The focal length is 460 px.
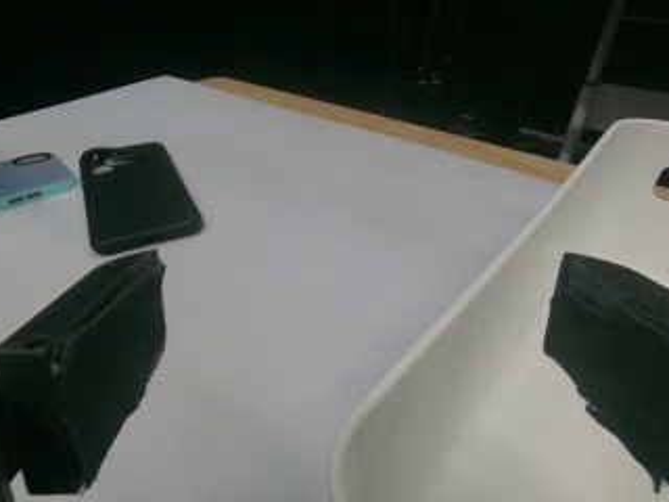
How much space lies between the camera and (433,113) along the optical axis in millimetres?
1978

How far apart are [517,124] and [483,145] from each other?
51.46 inches

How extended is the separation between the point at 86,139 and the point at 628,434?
1.677 ft

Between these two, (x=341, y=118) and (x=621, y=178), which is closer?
(x=621, y=178)

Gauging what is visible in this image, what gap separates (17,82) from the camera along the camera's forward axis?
1.024 m

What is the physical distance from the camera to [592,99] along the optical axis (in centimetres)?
150.2

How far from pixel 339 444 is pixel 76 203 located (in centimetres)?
34.0

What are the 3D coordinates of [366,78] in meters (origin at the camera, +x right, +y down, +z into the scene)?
(0.108, -0.588, 1.555)

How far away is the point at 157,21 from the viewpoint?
130.3 centimetres

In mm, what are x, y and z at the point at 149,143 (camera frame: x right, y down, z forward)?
(-178, -104, 427)

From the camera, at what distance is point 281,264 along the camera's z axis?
297mm

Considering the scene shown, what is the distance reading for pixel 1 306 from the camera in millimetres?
256

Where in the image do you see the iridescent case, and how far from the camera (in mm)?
(1, 178), 362 mm

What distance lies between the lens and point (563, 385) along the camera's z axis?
22.5cm

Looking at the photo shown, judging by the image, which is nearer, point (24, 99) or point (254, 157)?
point (254, 157)

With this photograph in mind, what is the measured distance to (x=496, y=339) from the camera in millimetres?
189

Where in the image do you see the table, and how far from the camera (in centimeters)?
(285,241), 31.9 centimeters

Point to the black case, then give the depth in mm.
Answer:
(136, 195), 345 mm

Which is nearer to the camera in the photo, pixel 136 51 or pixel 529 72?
pixel 136 51

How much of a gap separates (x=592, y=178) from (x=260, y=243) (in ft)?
0.658
